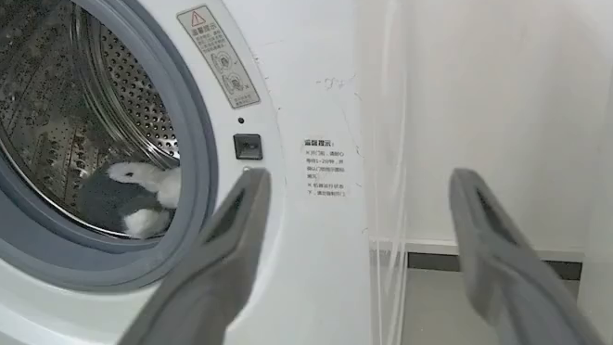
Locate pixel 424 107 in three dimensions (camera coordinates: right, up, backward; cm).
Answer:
(22.1, 12.3, -83.5)

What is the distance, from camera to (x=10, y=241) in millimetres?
523

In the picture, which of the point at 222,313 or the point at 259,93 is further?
the point at 259,93

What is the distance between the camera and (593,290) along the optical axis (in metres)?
0.65

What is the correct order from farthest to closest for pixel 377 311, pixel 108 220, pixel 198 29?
1. pixel 108 220
2. pixel 377 311
3. pixel 198 29

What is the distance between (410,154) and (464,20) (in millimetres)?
268

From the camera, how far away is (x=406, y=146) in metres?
0.88

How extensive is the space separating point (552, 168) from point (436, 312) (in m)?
0.35

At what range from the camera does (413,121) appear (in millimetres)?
852

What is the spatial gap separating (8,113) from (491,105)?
730 millimetres

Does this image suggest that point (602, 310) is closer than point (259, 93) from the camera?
No

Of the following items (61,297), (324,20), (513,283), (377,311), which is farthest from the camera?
(61,297)

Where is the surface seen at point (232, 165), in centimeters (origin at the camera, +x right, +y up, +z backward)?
(-6.1, 0.6, -39.5)

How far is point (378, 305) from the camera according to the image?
43.7 centimetres

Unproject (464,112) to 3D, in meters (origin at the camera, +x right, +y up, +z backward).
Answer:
(0.291, 0.111, -0.817)

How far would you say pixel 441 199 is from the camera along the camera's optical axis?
0.91 m

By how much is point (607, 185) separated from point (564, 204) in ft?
0.82

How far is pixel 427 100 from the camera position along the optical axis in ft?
2.72

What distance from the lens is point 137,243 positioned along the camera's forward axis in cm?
55.6

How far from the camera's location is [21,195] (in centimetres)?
58.0

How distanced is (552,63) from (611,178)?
250 millimetres

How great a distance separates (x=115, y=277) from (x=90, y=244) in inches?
4.56

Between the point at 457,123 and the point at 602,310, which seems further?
the point at 457,123
